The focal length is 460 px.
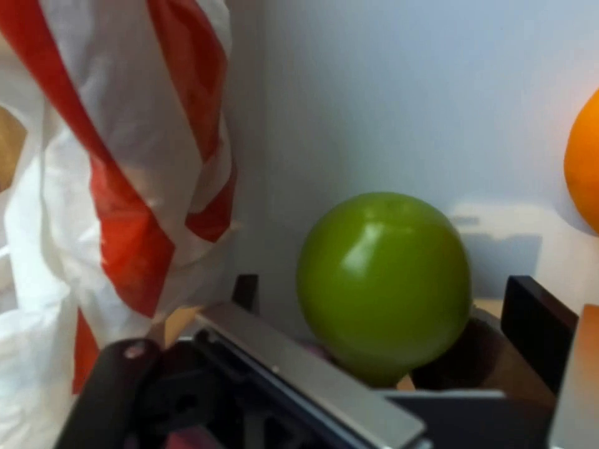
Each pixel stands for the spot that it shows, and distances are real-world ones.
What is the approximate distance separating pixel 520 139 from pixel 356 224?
84 millimetres

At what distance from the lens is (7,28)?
9.2cm

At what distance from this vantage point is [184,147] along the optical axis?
0.121 meters

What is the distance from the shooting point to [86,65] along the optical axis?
0.322ft

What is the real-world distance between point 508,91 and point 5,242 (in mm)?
193

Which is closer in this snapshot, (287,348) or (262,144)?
(287,348)

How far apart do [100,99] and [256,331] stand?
64 millimetres

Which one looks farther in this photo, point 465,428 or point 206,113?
point 206,113

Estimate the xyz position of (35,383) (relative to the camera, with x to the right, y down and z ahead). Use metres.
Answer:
(-0.076, 0.046, 0.131)

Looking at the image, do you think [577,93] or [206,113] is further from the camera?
[577,93]

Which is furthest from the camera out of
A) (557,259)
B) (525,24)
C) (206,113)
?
(557,259)

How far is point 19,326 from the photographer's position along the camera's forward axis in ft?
0.419

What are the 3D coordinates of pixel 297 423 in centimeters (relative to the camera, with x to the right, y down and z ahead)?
(0.0, 3.6, 8.3)

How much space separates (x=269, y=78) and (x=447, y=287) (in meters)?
0.107

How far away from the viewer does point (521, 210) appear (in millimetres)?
200

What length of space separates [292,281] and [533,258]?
4.36 inches

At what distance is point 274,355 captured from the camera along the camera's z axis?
0.097m

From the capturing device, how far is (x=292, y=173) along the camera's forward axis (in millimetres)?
200

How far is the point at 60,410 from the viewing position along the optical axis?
0.137 metres

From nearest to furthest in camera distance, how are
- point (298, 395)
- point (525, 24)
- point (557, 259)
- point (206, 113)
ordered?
point (298, 395) → point (206, 113) → point (525, 24) → point (557, 259)

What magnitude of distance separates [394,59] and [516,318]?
107 mm

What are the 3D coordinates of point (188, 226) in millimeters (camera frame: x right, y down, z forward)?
(-37, 1, 151)

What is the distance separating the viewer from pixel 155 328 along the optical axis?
150 millimetres
